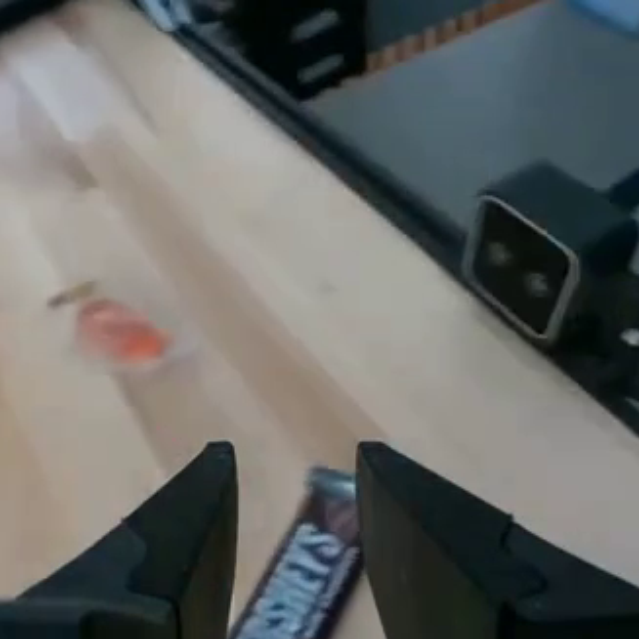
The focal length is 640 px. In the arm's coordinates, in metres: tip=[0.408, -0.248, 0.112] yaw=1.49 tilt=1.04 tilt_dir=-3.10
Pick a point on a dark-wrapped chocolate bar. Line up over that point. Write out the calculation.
Dark-wrapped chocolate bar: at (280, 634)
Where the gripper would land: (344, 637)
Gap right in the picture ≈ -0.018 m
Gap up in the picture ≈ 0.001 m
Picture right, in the arm's axes = (cos(yaw), sin(yaw)) = (cos(1.49), sin(1.49)) = (0.081, 0.997)
Picture up, in the arm's axes = (-sin(yaw), cos(yaw)) = (-0.997, 0.081)
Move = gap right × picture right + gap up × picture up = -0.018 × (0.081, 0.997) + 0.001 × (-0.997, 0.081) = (-0.002, -0.018) m
New position = tip + move = (0.408, -0.248) + (-0.002, -0.018) = (0.406, -0.266) m
Length of the move = √((-0.002)² + (-0.018)²) = 0.018 m
Lined up already (within 0.02 m)? 0.018 < 0.02, so yes
